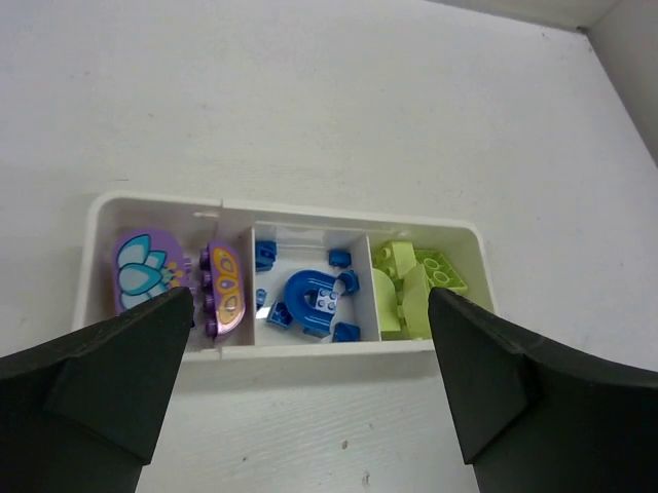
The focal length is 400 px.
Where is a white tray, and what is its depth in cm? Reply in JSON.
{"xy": [304, 231], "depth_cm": 28.9}
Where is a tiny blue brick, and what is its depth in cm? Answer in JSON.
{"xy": [280, 317], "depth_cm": 28.5}
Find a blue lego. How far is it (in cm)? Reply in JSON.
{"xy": [345, 333], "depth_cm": 30.2}
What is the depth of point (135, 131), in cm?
31.4
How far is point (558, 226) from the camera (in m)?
0.45
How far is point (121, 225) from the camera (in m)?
0.24
